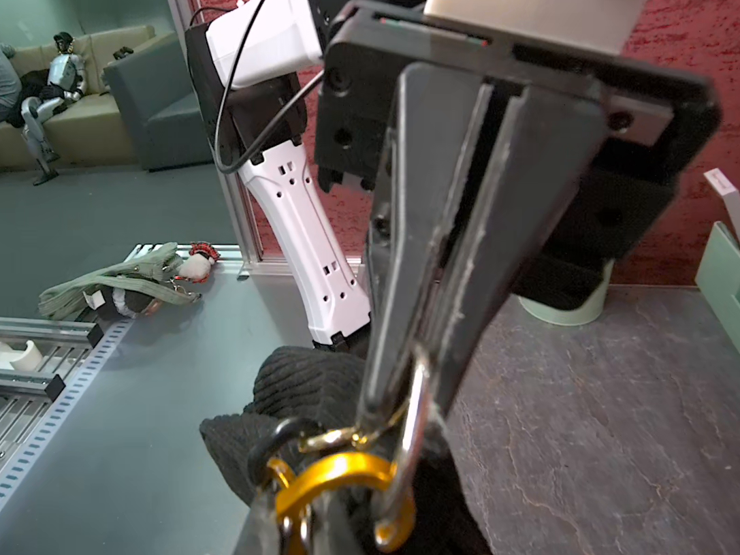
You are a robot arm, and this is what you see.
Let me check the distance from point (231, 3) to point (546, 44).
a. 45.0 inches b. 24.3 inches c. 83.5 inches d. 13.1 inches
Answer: b.
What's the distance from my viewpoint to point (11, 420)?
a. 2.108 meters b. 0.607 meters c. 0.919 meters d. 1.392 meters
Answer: b.
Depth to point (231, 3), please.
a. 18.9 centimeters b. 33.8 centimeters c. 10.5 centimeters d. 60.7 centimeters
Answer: d.
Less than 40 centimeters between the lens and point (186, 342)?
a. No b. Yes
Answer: a.
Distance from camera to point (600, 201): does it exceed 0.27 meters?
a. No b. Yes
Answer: a.
